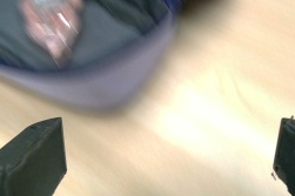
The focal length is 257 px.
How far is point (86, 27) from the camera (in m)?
0.207
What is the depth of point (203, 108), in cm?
17.8
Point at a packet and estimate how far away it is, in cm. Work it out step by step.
Location: (51, 12)
Edge pixels: (24, 18), (79, 24)
Size in pixels = √((79 − 24)² + (24 − 18)²) = 55 px
Actual size ≈ 4.5 cm
Depth = focal length × actual size ÷ size in pixels = 257 × 4.5 ÷ 55 = 21.0 cm
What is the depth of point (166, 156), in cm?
16.1
